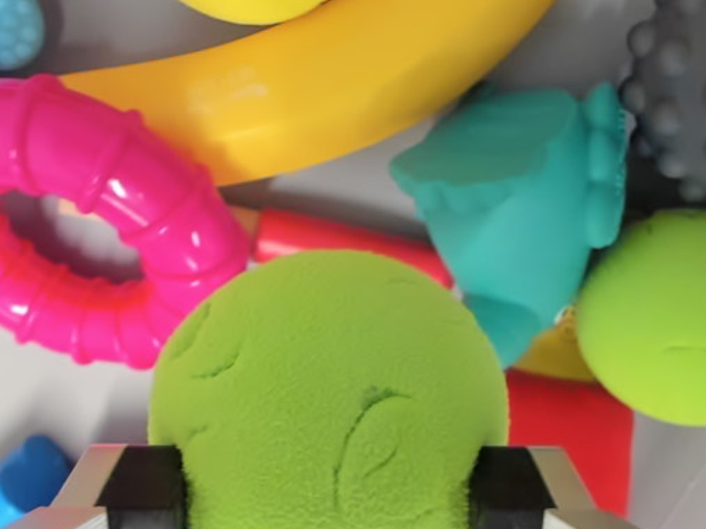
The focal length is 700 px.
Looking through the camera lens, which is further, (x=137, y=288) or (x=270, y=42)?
(x=137, y=288)

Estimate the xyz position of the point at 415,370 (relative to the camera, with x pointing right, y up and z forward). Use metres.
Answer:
(0.010, -0.016, 0.108)

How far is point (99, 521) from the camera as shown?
0.091 metres

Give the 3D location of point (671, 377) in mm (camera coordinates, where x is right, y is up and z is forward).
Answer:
(83, -30, 184)

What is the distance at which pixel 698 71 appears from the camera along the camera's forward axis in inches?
6.35

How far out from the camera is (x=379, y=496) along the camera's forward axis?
0.102 metres

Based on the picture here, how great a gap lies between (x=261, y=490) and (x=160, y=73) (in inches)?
4.60

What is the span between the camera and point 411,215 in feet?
0.737

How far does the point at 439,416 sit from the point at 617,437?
0.124 meters

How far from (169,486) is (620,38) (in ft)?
0.590

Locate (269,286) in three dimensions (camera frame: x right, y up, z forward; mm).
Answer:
(-14, -4, 116)

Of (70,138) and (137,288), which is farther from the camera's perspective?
(137,288)

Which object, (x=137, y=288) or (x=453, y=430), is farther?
(x=137, y=288)

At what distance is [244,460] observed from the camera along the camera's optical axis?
0.340ft

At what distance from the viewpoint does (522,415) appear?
0.210 meters

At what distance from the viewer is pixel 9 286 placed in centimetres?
20.1

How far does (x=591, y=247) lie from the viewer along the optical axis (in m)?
0.184

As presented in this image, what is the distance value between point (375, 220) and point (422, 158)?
4.9 centimetres

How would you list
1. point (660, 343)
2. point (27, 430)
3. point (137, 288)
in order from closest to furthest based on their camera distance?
point (660, 343) < point (137, 288) < point (27, 430)

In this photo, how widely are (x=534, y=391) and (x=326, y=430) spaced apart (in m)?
0.127

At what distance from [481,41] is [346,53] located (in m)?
0.034

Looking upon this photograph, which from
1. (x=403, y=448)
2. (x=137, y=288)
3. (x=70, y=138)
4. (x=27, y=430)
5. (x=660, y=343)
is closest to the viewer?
(x=403, y=448)

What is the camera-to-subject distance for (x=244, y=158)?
18.3 cm
